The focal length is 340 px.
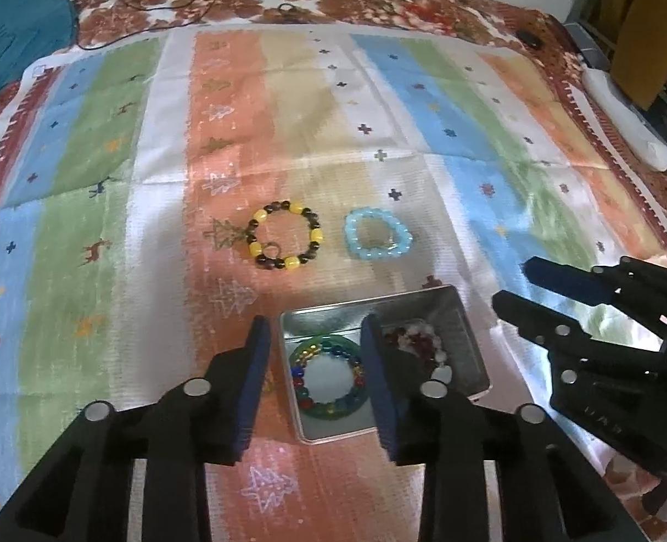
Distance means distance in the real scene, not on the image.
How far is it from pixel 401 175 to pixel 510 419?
0.355 m

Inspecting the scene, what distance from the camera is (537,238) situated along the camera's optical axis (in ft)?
1.290

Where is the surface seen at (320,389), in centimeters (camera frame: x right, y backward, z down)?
(-1.0, -26.7, 9.8)

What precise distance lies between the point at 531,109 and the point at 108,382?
32.92 inches

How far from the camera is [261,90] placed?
1.427 ft

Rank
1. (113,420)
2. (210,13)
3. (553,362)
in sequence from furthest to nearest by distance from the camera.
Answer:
(210,13)
(553,362)
(113,420)

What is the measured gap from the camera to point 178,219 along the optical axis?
316mm

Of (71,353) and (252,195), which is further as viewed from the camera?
(252,195)

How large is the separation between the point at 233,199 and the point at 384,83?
33.7cm

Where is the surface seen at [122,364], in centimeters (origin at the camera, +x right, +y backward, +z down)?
(-17.5, -23.6, 8.2)

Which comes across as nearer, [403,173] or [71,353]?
[71,353]

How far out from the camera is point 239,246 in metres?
0.319

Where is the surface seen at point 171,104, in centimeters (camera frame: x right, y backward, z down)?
(-22.7, -39.3, -23.1)

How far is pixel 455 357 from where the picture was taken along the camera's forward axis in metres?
0.261

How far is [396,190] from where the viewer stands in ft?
1.253

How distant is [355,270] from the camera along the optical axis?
33.0 centimetres

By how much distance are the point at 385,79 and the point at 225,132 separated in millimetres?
294

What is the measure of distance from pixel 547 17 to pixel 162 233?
1311 mm

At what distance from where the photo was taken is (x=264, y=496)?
210 mm

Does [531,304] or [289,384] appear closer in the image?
[531,304]

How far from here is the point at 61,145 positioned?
333 mm

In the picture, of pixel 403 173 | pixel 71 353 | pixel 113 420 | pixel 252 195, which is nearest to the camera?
pixel 113 420

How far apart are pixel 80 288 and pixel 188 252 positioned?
0.391 feet
